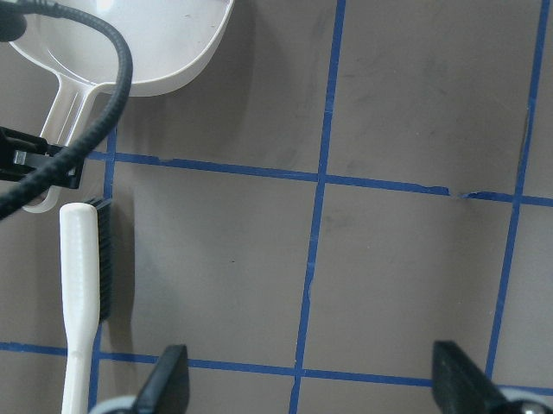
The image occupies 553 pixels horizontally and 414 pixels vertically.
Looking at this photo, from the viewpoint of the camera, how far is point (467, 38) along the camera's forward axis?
45.6 centimetres

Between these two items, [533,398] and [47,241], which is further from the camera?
[533,398]

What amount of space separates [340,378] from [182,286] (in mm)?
222

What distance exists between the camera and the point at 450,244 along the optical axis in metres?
0.478

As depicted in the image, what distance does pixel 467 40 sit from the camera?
1.498 ft

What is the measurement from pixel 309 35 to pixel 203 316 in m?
0.348

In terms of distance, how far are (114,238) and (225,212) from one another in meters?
0.133

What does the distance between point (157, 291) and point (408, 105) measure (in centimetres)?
36.5

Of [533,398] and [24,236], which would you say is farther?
[533,398]

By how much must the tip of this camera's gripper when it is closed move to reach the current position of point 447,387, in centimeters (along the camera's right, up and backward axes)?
(4.4, -0.1, 2.7)

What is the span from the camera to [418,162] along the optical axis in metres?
0.468

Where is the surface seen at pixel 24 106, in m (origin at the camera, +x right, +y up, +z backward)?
(-0.290, 0.111, -0.448)

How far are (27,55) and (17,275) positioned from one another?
0.252 m

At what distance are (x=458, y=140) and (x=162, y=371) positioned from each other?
0.439 meters

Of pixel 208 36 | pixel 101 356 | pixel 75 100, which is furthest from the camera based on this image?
pixel 101 356

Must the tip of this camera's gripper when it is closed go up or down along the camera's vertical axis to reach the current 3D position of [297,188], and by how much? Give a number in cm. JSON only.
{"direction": "up", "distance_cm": 7.9}

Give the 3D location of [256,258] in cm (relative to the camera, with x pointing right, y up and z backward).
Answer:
(-3.0, -6.4, -47.2)

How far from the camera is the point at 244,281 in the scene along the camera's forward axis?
0.474 meters

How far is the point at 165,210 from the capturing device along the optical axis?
46.4 cm

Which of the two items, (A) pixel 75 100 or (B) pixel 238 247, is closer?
(A) pixel 75 100

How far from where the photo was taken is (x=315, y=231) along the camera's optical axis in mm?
471

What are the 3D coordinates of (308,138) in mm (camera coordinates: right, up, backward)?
(31, 76, -461)

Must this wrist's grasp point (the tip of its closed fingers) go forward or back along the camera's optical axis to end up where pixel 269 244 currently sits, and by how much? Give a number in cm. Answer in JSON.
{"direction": "forward", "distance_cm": 31.2}

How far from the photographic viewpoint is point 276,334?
48.1 centimetres

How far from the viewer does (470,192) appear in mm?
473

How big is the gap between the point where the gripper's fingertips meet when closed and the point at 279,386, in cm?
36.6

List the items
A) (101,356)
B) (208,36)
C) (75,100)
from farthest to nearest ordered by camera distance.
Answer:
1. (101,356)
2. (208,36)
3. (75,100)
